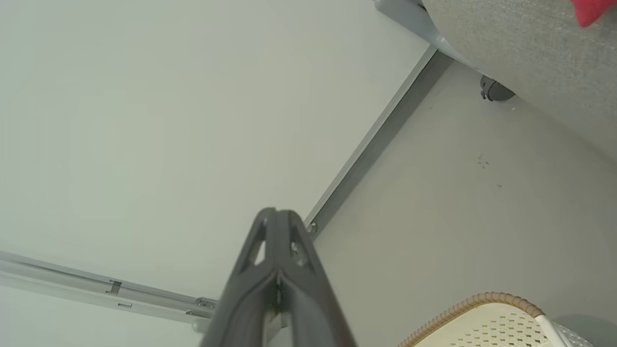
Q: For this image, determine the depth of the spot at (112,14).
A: Looks like 62.5 centimetres.
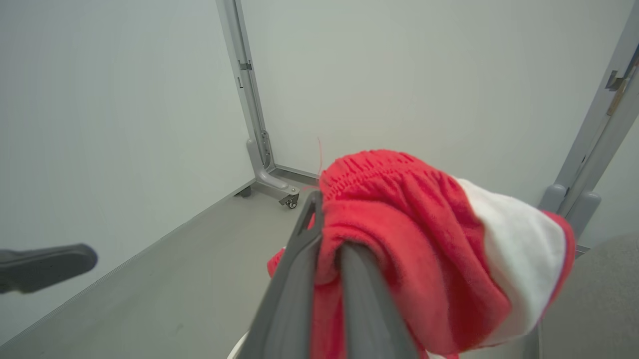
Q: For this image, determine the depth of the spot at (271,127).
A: Looks like 101.0 centimetres.
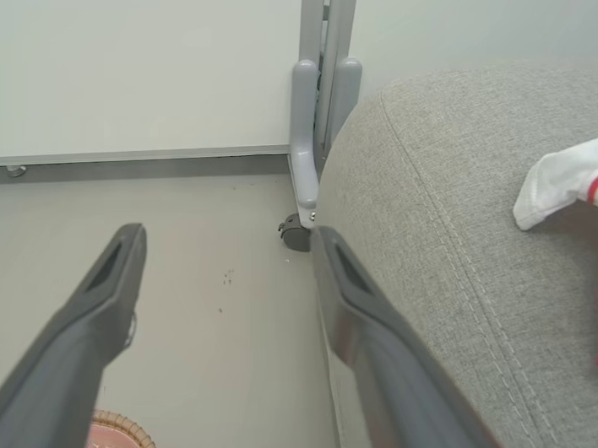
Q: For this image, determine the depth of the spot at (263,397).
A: Looks like 51.2 centimetres.
